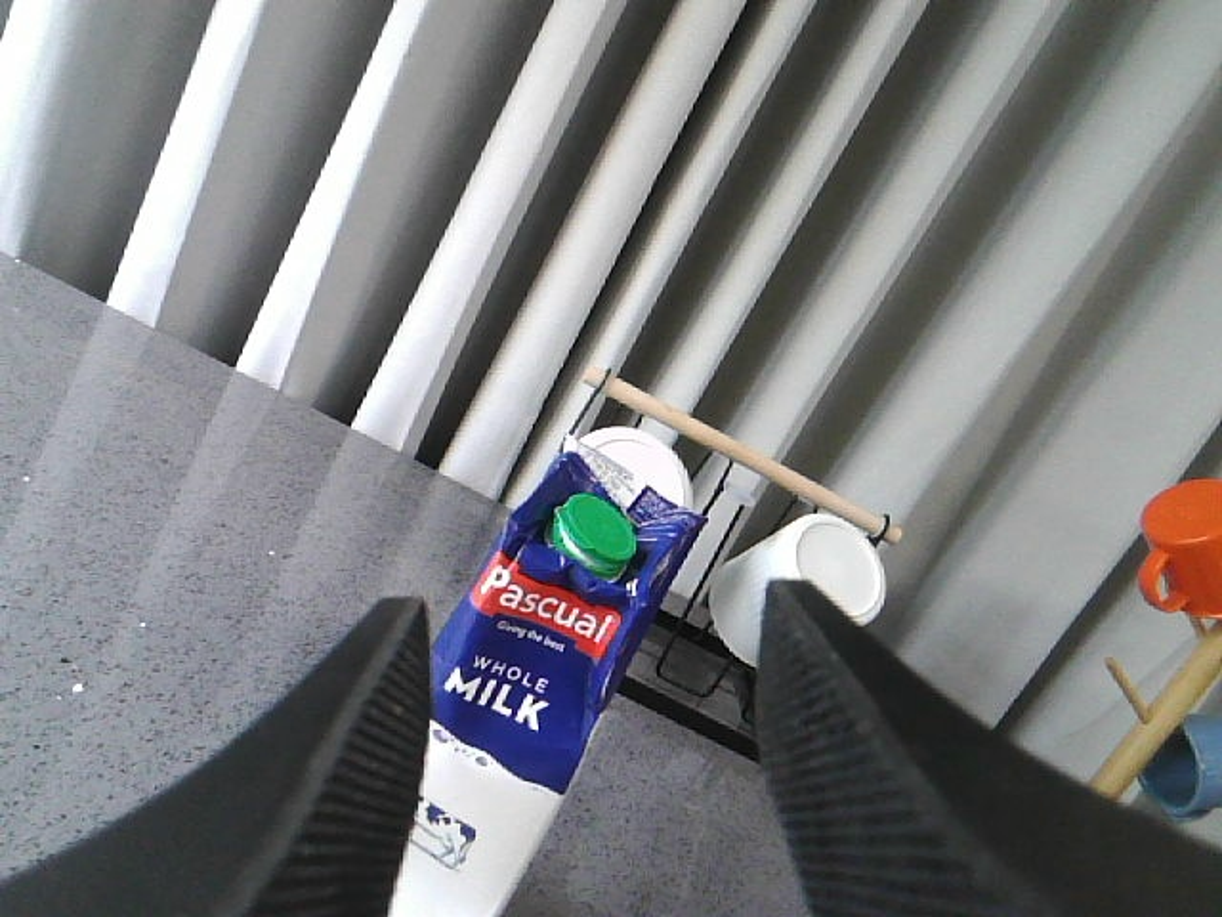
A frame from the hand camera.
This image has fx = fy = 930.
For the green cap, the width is 3.1 cm.
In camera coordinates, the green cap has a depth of 32.7 cm.
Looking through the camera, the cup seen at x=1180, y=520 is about 64.3 cm away.
